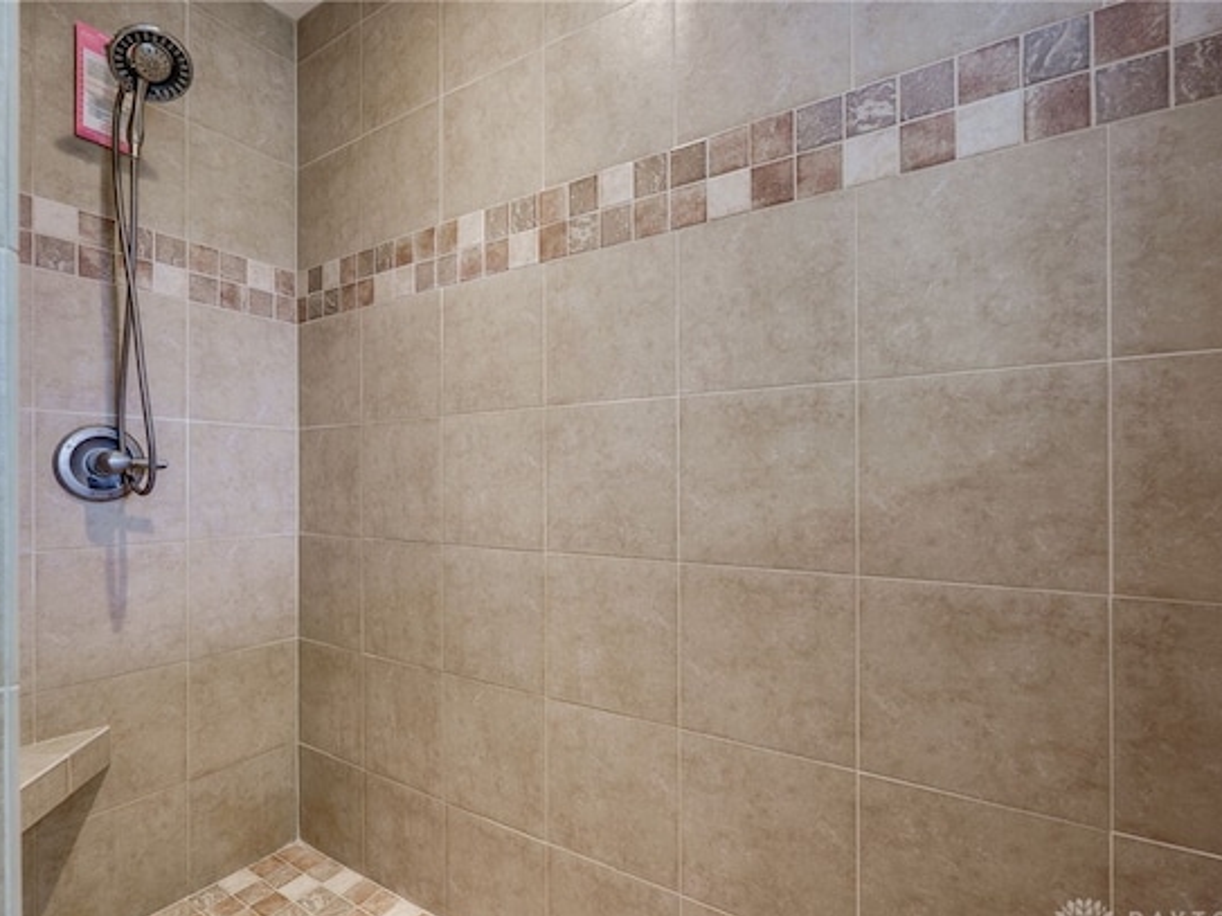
Which of the beige wall tile at [1184, 228] or the spot at pixel [674, 703] is the shorter distance from the camera?
The beige wall tile at [1184, 228].
Work out how far the spot at pixel [692, 210] is from the camera's viewpoint.
~143.9cm.
Quick one: depth of the spot at pixel [1009, 725]?
~118.0cm.
Please report the distance between the lens and the spot at pixel [998, 59].
~118.9cm.
How much distance lies between the spot at pixel [692, 210] and the beige wall tile at [1184, 228], point to point?
~73.9cm.
